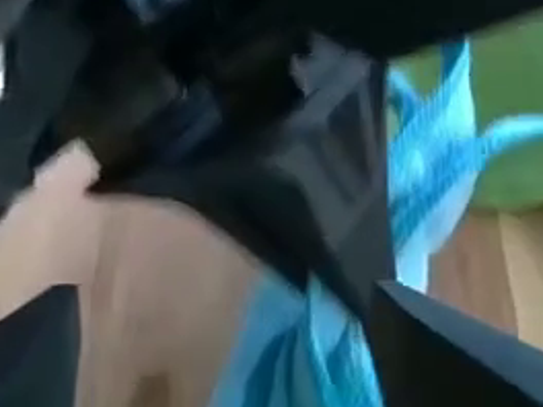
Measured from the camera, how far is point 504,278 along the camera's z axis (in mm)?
317

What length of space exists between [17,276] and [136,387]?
0.261 feet

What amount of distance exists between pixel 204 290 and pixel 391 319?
21.1 centimetres

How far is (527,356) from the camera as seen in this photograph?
0.274 ft

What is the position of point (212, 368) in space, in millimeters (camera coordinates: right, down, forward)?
(-26, 71, 287)

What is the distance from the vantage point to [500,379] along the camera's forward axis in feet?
0.25

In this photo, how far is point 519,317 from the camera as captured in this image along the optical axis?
30.9 centimetres

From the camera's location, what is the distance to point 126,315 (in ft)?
0.97

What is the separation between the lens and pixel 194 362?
28.8 centimetres

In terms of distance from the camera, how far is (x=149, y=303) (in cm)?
30.0

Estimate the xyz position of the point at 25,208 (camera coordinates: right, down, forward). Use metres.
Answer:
(-0.124, 0.003, 0.321)

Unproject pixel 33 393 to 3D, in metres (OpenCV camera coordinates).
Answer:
(-0.029, 0.023, 0.078)

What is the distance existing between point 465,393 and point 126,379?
0.22 metres

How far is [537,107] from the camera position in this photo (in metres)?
0.32

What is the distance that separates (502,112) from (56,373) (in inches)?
11.36

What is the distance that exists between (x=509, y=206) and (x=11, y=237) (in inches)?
9.37

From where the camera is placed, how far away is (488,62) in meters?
0.33
